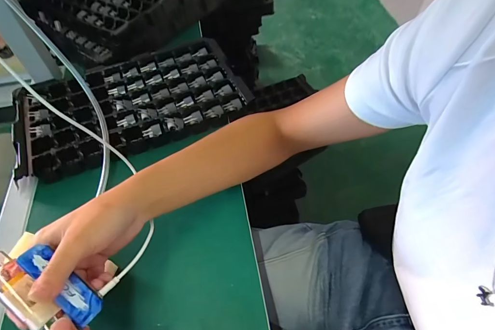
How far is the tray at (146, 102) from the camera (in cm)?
50.1
